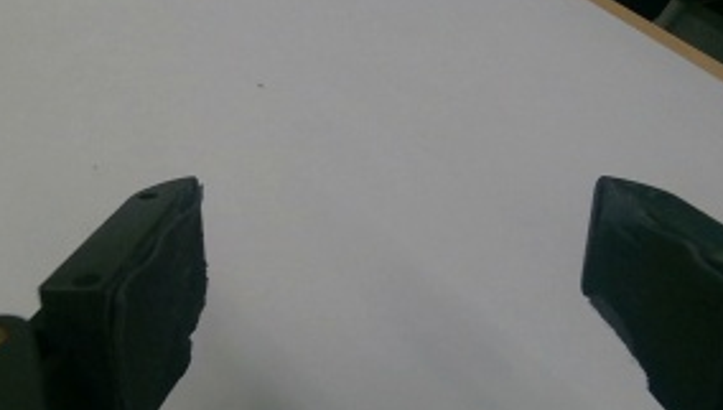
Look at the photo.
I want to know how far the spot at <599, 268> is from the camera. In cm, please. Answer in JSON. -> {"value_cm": 9.6}
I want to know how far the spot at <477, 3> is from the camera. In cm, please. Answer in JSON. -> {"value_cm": 32.9}
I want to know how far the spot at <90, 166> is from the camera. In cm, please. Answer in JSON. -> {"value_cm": 16.4}
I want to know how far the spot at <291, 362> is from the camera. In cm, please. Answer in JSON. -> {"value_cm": 14.3}
